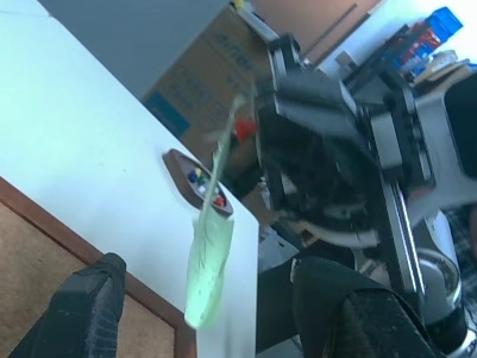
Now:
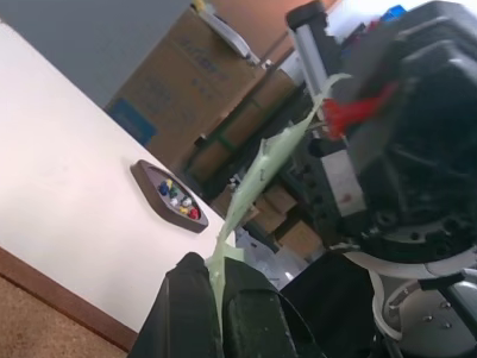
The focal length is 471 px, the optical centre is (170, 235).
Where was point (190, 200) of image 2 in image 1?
[218, 189]
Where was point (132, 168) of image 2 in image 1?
[164, 156]
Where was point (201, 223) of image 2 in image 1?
[226, 210]
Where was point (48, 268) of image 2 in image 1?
[86, 235]
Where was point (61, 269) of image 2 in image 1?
[97, 237]
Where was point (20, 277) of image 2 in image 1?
[63, 238]
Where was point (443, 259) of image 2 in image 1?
moved
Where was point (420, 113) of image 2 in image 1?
moved
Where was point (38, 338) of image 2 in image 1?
hidden
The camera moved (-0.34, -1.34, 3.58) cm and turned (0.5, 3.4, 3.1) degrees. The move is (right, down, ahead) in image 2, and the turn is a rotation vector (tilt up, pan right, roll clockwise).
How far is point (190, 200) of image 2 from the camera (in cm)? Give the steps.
Match in image 1: (218, 189)
Lens distortion: small
With the camera's turn undone = (218, 189) rotated by (-0.5, -3.4, -3.1) degrees = (187, 192)
Parallax in y = 192 − 200 = -8 px, too small to triangulate
Depth by eye ≈ 54.7 cm
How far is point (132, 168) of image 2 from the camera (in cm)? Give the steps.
Match in image 1: (164, 156)
Lens distortion: small
With the camera's turn undone = (164, 156) rotated by (-0.5, -3.4, -3.1) degrees = (132, 161)
Parallax in y = 161 − 168 = -7 px, too small to triangulate
Depth by eye ≈ 53.2 cm
